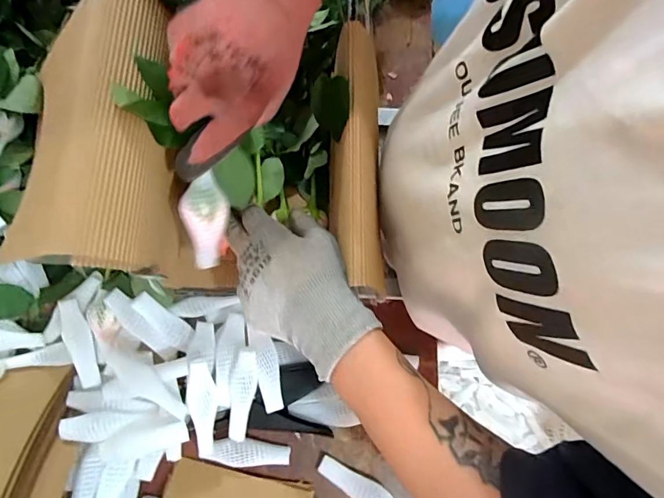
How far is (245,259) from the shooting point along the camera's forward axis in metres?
0.32

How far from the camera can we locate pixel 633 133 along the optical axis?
0.14 m

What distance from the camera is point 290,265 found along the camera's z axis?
305mm

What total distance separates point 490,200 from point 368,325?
12.2 centimetres

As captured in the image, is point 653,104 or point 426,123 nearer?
point 653,104

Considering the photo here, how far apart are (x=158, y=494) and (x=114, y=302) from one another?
0.644 feet

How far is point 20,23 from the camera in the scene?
1.521 ft

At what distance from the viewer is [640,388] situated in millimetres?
155

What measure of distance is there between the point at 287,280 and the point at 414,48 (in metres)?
0.38

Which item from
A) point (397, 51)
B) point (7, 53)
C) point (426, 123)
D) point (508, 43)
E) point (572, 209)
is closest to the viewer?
point (572, 209)

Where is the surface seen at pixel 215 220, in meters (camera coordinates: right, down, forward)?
(-0.090, -0.022, 0.323)

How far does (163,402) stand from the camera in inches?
15.06

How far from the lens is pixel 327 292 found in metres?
0.30

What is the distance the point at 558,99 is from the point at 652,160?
5.1cm

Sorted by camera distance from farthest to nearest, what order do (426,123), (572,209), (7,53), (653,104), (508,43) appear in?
1. (7,53)
2. (426,123)
3. (508,43)
4. (572,209)
5. (653,104)

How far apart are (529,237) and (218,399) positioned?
0.33 metres

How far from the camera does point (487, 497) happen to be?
0.25 meters

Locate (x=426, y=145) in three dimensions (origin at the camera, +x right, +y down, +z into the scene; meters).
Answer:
(0.059, -0.065, 0.271)

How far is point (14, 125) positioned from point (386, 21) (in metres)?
0.45

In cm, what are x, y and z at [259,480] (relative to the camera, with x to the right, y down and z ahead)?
(-7.3, 23.1, 41.9)

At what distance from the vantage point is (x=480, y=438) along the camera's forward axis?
276mm

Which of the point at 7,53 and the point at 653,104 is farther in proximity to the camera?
the point at 7,53

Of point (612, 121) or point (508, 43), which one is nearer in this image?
point (612, 121)
